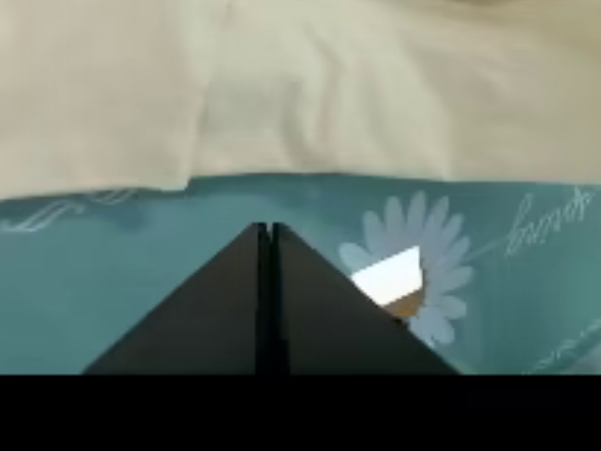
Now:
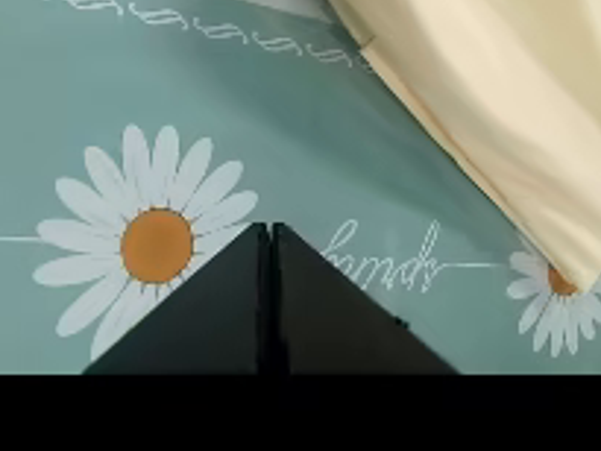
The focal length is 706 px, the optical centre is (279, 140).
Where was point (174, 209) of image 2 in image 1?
out of view
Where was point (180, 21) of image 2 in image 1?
out of view
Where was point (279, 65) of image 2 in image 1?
out of view
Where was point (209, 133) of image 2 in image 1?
out of view
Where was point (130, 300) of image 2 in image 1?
out of view
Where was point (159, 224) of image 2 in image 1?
out of view
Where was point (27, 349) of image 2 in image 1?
out of view
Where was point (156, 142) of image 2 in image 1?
out of view
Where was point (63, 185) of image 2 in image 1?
out of view
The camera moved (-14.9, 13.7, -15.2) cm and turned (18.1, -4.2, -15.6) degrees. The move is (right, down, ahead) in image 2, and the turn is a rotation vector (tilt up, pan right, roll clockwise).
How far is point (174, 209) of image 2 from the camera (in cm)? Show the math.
Same point in image 1: out of view, so can't triangulate
Estimated depth: about 35.5 cm
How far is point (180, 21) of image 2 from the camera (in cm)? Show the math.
Same point in image 1: out of view, so can't triangulate
Estimated depth: about 35.8 cm
